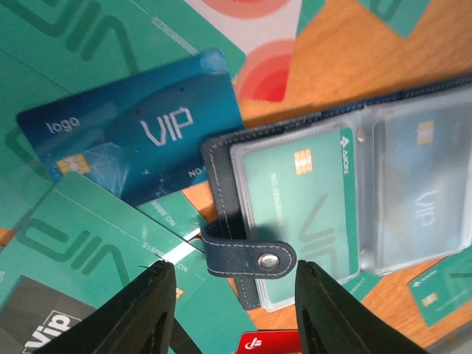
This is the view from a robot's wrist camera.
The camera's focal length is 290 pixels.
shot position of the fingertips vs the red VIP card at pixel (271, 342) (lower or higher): Higher
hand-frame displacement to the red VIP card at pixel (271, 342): 0.022m to the right, 0.102m down, 0.046m forward
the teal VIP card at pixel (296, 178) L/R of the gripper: Right
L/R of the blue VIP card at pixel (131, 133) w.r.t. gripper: Left
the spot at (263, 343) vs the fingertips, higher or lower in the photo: Lower
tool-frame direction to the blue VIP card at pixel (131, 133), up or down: Up
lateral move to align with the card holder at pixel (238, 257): 0.001m to the right
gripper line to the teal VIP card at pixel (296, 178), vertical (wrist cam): 0.013m up
